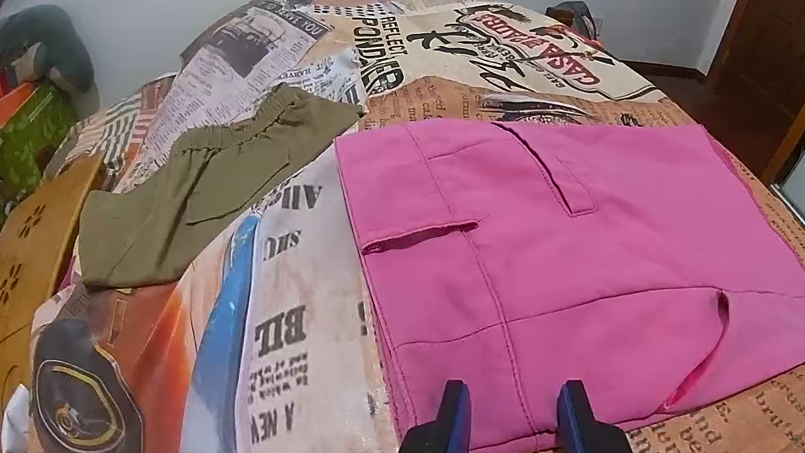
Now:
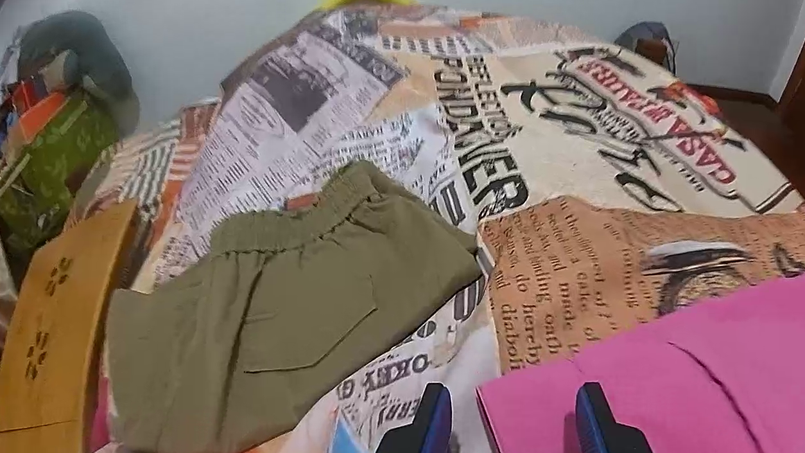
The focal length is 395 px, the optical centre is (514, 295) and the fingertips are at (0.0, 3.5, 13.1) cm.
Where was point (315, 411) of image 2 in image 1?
[232, 224]
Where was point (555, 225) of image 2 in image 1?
[419, 91]
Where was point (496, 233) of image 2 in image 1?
[376, 101]
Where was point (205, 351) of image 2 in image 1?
[157, 216]
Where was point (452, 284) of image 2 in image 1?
[340, 130]
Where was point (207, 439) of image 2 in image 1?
[149, 269]
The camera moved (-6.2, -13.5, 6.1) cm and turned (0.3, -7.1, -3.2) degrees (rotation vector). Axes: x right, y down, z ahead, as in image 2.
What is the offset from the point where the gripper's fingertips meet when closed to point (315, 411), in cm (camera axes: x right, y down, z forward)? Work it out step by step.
Match in image 1: (232, 224)
Lens distortion: too large to triangulate
Estimated depth ≈ 20.6 cm
Right of the camera ≈ -11.8 cm
Down from the camera ≈ 6.9 cm
Offset = (right, down, depth) − fingertips = (-11.8, 6.9, 20.6) − (0.0, 3.5, 13.1) = (-11.8, 3.4, 7.5) cm
Between the fingers? no
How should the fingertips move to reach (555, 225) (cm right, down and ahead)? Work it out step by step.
Match in image 1: (419, 91)
Lens distortion: too large to triangulate
Estimated depth ≈ 25.4 cm
Right of the camera = (x − centre x) × depth / focal length = (555 − 514) × 25.4 / 395 = 2.6 cm
Down from the camera = (y − centre y) × depth / focal length = (225 − 295) × 25.4 / 395 = -4.5 cm
Offset = (right, down, depth) − fingertips = (2.6, -4.5, 25.4) − (0.0, 3.5, 13.1) = (2.6, -8.0, 12.3) cm
Between the fingers? no
